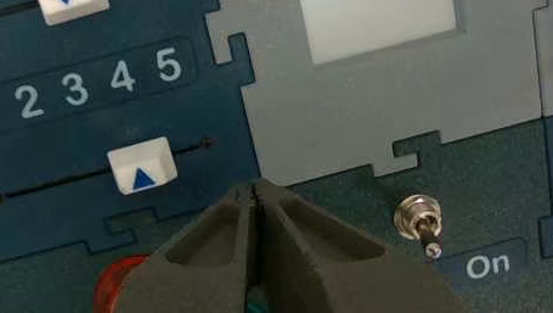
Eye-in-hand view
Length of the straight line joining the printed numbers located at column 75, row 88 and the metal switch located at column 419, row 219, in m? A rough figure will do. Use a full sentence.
In the real scene, the printed numbers located at column 75, row 88 and the metal switch located at column 419, row 219 are separated by 0.12 m, point to point.
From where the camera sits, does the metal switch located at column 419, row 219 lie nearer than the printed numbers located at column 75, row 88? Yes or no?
no
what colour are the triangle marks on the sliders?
Blue
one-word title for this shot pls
Controls
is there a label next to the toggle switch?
Yes, there's a label printed beside it.
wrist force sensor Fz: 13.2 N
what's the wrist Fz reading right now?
The wrist force sensor reads 13.2 N on Fz.
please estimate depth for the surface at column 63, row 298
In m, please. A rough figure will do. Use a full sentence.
The surface at column 63, row 298 has a depth from the camera of 0.18 m.
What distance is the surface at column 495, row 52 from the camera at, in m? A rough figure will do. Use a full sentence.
The estimated depth of the surface at column 495, row 52 from the camera is 0.18 m.
